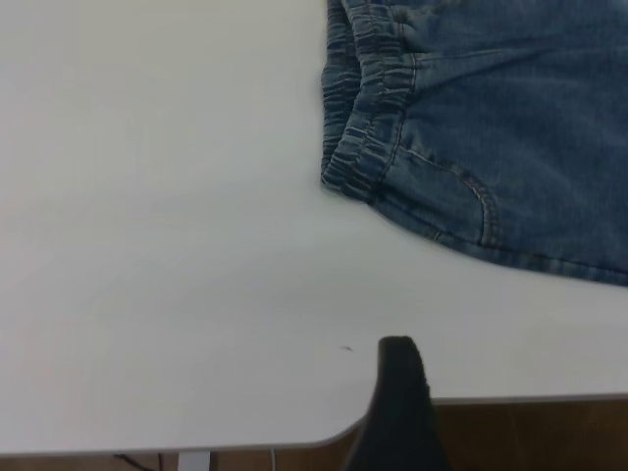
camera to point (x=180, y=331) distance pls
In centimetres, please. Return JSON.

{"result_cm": 42.5}

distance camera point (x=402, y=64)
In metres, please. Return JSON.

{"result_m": 0.489}

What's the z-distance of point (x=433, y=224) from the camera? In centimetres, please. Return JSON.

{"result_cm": 44.9}

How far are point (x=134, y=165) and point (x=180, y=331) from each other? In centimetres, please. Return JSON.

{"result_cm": 15.9}

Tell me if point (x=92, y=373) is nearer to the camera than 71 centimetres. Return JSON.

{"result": true}

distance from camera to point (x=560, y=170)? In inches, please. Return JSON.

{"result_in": 18.3}

